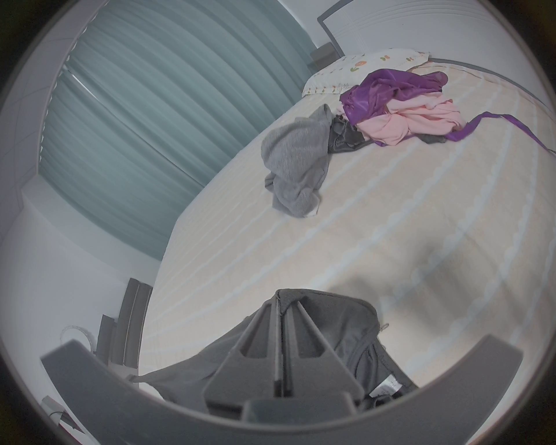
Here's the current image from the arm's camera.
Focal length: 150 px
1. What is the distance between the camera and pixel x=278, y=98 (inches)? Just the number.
42.6
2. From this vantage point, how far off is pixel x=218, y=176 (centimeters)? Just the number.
104.7
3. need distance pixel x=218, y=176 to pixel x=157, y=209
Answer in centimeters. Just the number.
106.5
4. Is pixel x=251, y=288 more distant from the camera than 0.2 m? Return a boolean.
True
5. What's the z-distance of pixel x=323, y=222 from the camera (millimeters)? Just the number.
250
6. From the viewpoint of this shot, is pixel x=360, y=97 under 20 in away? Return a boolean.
True
